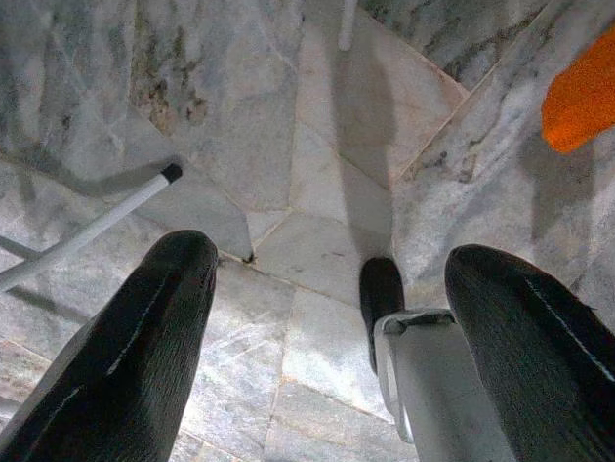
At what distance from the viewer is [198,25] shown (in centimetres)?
66.5

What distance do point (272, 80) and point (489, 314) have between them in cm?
63.5

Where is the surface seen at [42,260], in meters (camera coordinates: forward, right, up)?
(0.536, -0.357, -0.040)

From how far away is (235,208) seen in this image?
66.5 centimetres

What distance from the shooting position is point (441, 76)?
0.627 metres

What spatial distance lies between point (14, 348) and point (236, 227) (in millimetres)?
481

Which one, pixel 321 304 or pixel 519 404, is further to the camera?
pixel 321 304

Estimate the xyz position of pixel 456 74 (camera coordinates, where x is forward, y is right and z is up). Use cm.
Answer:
(62.5, 23.4, 24.6)

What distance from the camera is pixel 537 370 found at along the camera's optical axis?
0.217ft

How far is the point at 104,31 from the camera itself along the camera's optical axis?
2.271 feet

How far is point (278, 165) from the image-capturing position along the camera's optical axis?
655 millimetres

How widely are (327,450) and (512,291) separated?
2.215 ft

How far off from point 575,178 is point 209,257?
684 millimetres

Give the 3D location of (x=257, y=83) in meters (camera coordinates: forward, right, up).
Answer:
(0.655, -0.083, 0.242)

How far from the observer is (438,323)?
0.276m

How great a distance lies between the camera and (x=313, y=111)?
2.120 feet

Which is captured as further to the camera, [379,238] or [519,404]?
[379,238]

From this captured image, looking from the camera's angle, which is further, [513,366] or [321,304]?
[321,304]

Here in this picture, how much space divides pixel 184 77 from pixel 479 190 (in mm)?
518

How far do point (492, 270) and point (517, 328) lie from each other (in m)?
0.016

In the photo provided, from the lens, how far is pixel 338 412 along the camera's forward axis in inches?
25.53
